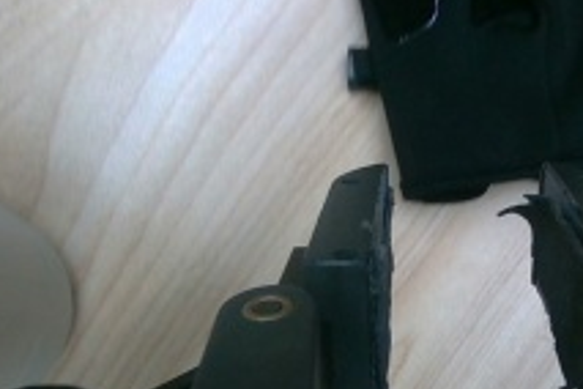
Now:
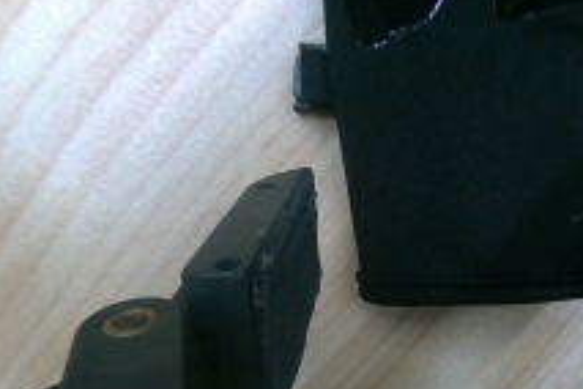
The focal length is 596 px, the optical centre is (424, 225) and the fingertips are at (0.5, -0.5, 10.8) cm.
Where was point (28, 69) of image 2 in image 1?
[176, 78]
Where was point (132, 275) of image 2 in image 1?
[254, 206]
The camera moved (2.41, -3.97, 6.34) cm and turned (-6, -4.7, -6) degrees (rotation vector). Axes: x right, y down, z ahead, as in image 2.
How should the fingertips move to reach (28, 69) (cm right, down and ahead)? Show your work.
Same point in image 1: (176, 78)
Lens distortion: small
With the camera's turn undone = (176, 78) rotated by (6, 4.7, 6) degrees = (244, -8)
Shift in x = 244 - 28 = 216 px
Pixels from centre = 244 - 424 = -180 px
Depth = (focal length * move right - pixels from centre * move ahead) / shift = (596 * 2.41 - (-180) * 6.34) / 216 = (1436.36 - (-1141.2)) / 216 = 2577.56 / 216 = 11.9 cm
Right of the camera = (x - centre x) * depth / focal length = (28 - 424) * 11.9 / 596 = -7.9 cm
Down from the camera = (y - centre y) * depth / focal length = (69 - 225) * 11.9 / 596 = -3.1 cm
From the fingertips = (right, down, depth) - fingertips = (-7.9, -3.1, 11.9) - (0.5, -0.5, 10.8) = (-8.4, -2.6, 1.1) cm
Is that point where the fingertips would close? no
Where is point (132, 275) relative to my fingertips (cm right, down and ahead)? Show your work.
Same point in image 1: (254, 206)
Lens distortion: small
With the camera's turn undone = (254, 206) rotated by (6, 4.7, 6) degrees = (310, 129)
Shift in x = 310 - 132 = 178 px
Pixels from centre = 310 - 424 = -114 px
Depth = (focal length * move right - pixels from centre * move ahead) / shift = (596 * 2.41 - (-114) * 6.34) / 178 = (1436.36 - (-722.76)) / 178 = 2159.12 / 178 = 12.1 cm
Right of the camera = (x - centre x) * depth / focal length = (132 - 424) * 12.1 / 596 = -5.9 cm
Down from the camera = (y - centre y) * depth / focal length = (275 - 225) * 12.1 / 596 = 1.0 cm
From the fingertips = (right, down, depth) - fingertips = (-5.9, 1.0, 12.1) - (0.5, -0.5, 10.8) = (-6.4, 1.5, 1.3) cm
Is that point where the fingertips would close? no
